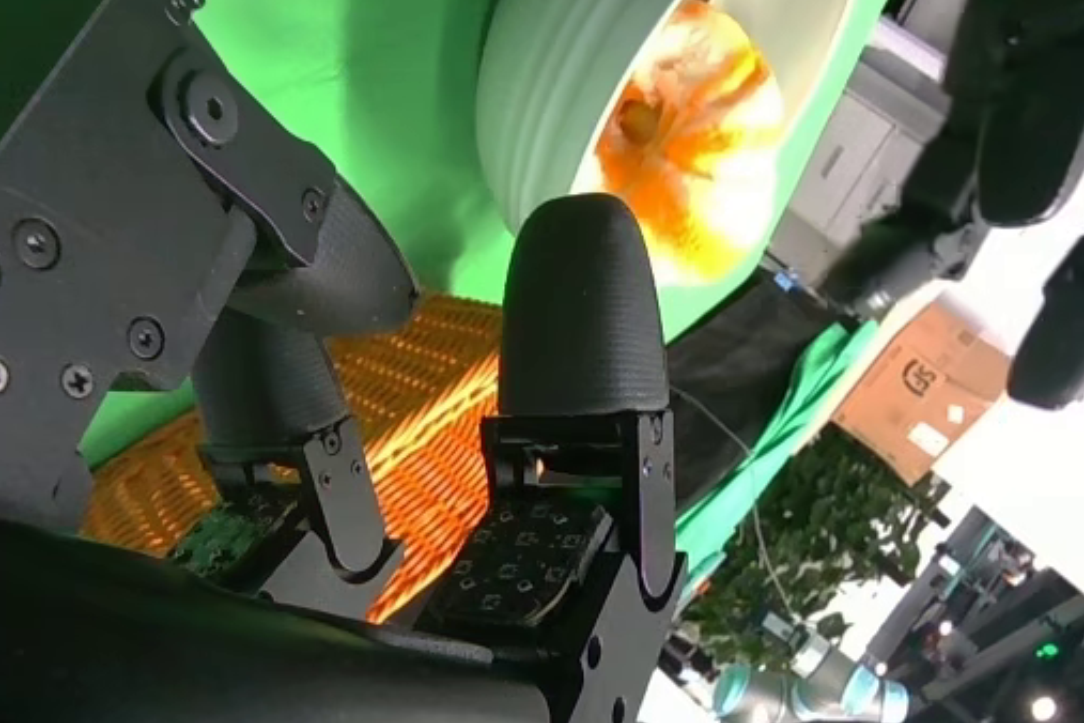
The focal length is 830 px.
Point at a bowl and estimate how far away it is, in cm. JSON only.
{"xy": [565, 37], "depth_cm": 31.2}
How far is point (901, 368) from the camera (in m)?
2.202
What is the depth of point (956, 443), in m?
2.215
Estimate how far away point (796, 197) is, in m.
2.143
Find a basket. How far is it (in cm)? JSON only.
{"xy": [417, 383], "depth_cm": 37.2}
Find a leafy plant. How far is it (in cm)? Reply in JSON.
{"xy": [841, 522], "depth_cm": 404.9}
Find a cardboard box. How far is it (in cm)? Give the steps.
Position in the image: (935, 375)
Opposite edges: (871, 448), (979, 332)
Apparent span = √((979 − 871)² + (448 − 332)²) = 158 px
Actual span ≈ 41.3 cm
Depth = focal length × actual span ÷ apparent span = 830 × 41.3 ÷ 158 = 217.0 cm
